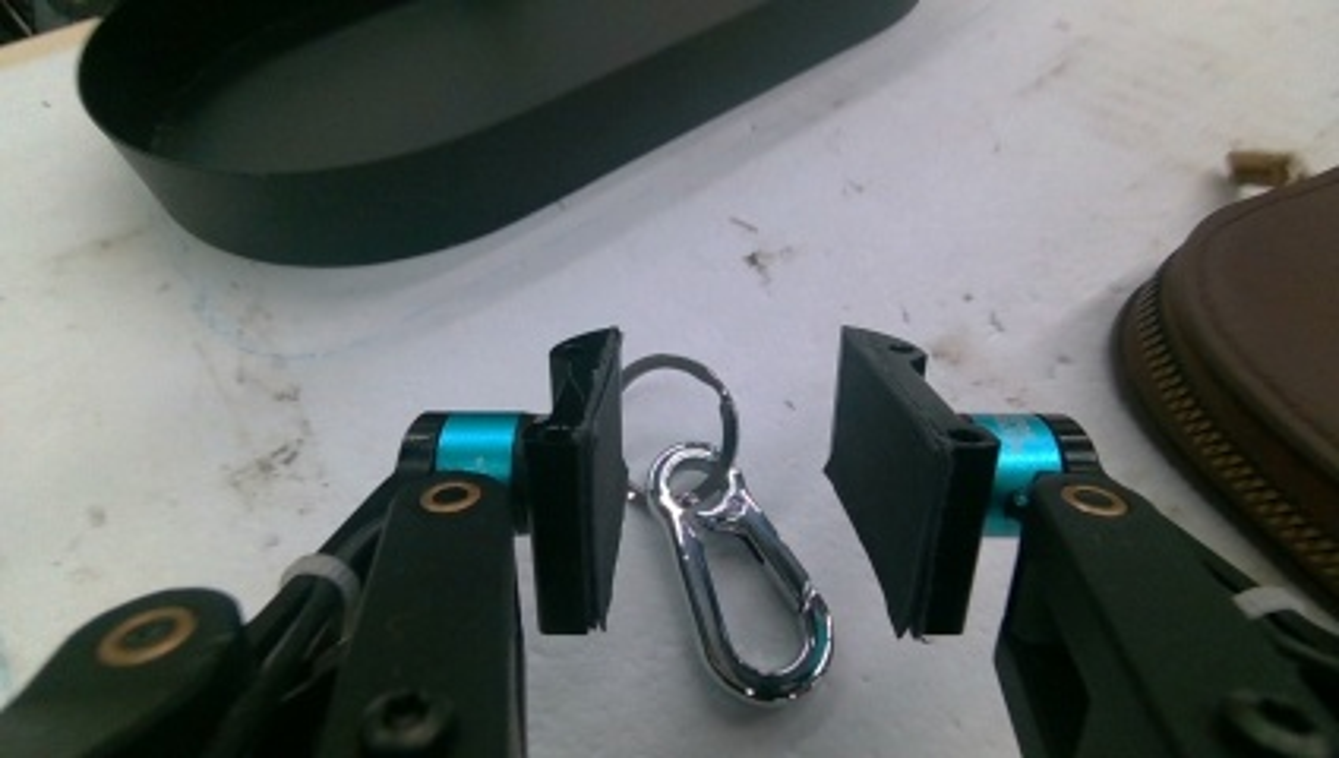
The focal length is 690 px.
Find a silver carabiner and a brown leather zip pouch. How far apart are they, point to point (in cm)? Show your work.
Silver carabiner: pixel (727, 513), depth ≈ 12.8 cm
Brown leather zip pouch: pixel (1230, 323), depth ≈ 12.9 cm
Difference across the image ≈ 10.2 cm
Depth difference = 12.9 - 12.8 = 0.1 cm
Distance = √(difference across the image² + depth difference²) = √(10.2² + 0.1²) = 10.2 cm
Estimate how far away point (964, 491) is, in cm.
7.5
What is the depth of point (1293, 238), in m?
0.14
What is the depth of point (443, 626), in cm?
5.3
